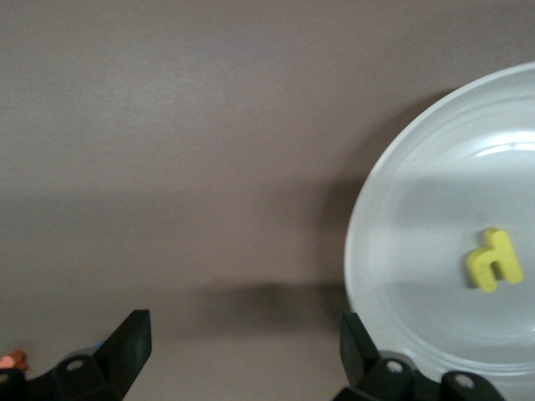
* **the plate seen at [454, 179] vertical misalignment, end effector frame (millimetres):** up: 70
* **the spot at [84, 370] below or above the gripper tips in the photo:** below
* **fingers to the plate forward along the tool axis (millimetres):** 29
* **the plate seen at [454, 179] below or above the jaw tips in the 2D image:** above
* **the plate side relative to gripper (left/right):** right
